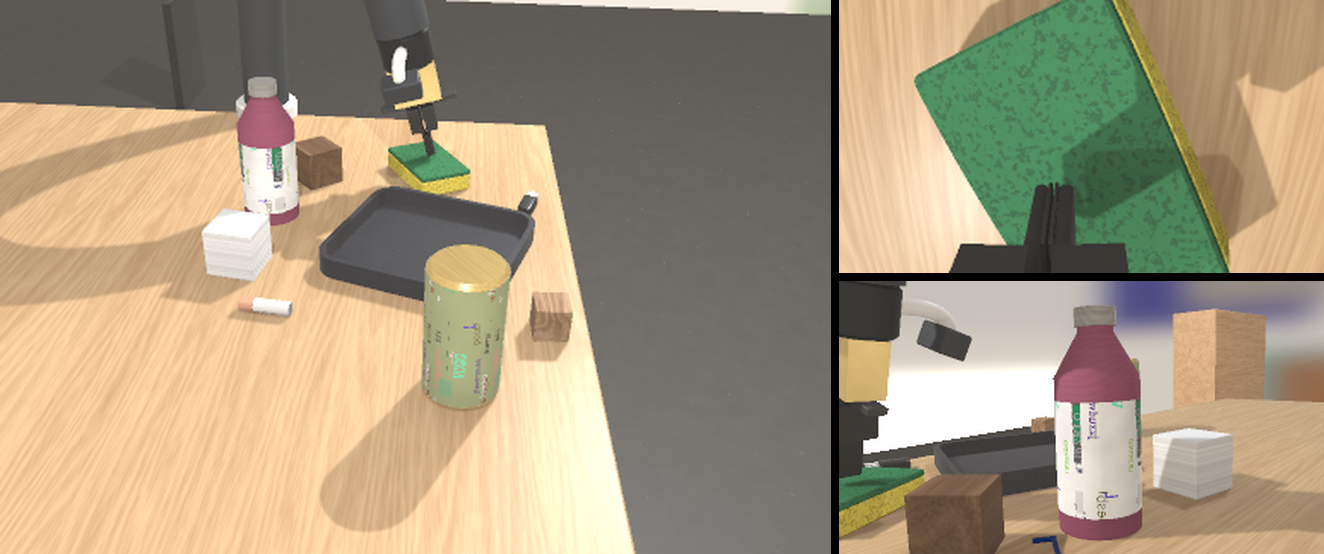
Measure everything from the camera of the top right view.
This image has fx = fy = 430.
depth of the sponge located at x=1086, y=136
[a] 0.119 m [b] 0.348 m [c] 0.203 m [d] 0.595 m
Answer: a
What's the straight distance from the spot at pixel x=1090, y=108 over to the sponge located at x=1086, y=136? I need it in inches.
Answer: 0.3 in
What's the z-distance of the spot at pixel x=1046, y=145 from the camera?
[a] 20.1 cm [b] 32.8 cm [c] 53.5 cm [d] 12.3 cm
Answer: d
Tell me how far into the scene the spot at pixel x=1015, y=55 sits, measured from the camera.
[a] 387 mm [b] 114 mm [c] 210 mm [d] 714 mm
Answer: b
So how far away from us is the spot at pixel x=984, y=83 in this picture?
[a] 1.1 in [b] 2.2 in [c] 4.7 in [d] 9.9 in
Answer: c
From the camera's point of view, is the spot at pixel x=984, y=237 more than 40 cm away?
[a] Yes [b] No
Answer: b
